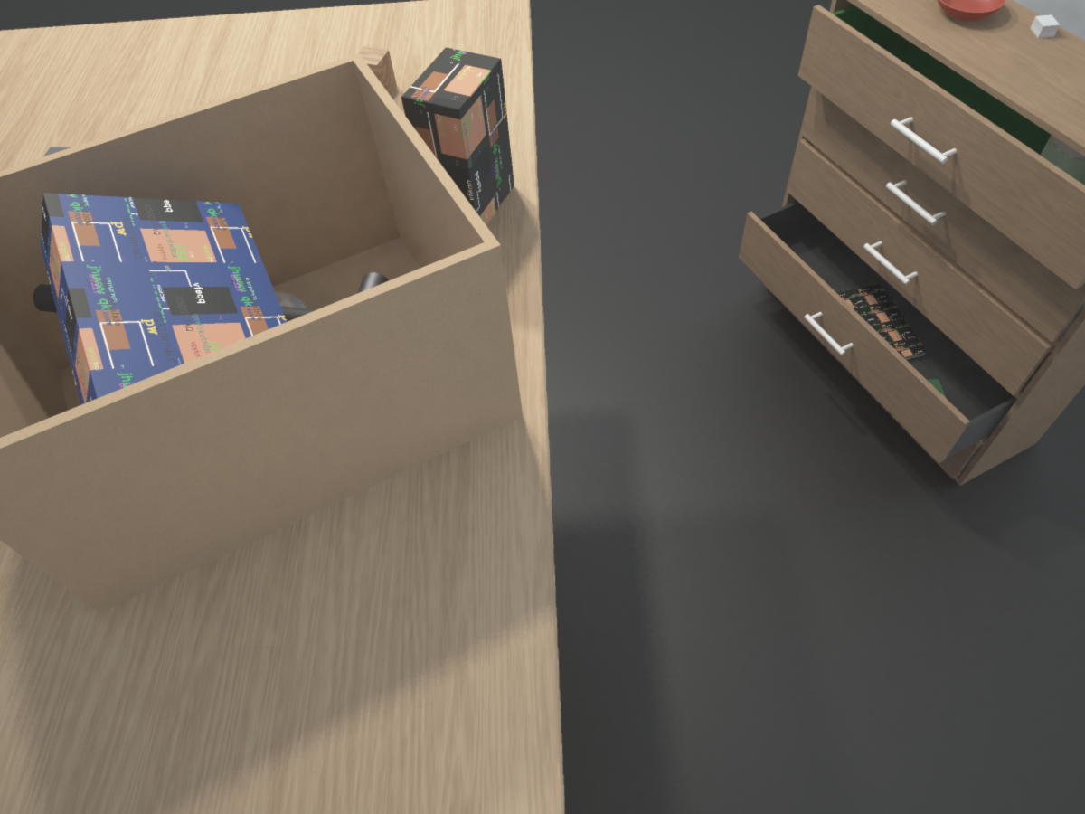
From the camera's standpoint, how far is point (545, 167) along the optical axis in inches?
93.58

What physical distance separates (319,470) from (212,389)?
14.4 centimetres

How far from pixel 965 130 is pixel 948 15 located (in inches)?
10.50

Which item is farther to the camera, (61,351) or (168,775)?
(61,351)

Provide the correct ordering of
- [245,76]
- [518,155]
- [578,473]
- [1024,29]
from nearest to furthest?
[518,155]
[245,76]
[1024,29]
[578,473]

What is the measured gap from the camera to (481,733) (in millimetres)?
596

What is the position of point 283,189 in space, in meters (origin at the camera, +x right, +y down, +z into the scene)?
(-0.259, -0.218, 0.796)

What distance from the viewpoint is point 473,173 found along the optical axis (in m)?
0.845

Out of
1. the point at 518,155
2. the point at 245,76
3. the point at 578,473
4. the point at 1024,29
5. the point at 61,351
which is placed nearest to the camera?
the point at 61,351

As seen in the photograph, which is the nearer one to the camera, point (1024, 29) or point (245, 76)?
point (245, 76)

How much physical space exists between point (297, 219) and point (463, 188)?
0.177 metres

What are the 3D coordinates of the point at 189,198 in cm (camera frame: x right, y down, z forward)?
(-33.6, -19.8, 75.5)

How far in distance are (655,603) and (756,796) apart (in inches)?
14.85

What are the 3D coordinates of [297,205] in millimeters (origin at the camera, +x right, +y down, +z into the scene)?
(-252, -207, 818)

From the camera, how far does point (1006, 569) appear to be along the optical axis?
1.579m

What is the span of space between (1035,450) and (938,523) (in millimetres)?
306

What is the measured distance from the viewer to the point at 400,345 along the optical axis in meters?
0.608

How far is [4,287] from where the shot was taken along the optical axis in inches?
28.79

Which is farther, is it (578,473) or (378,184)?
(578,473)

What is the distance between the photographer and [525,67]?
1102mm

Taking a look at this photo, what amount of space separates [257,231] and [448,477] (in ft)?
1.093

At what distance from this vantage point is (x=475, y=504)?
0.709 meters

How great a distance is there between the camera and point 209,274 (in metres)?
0.651
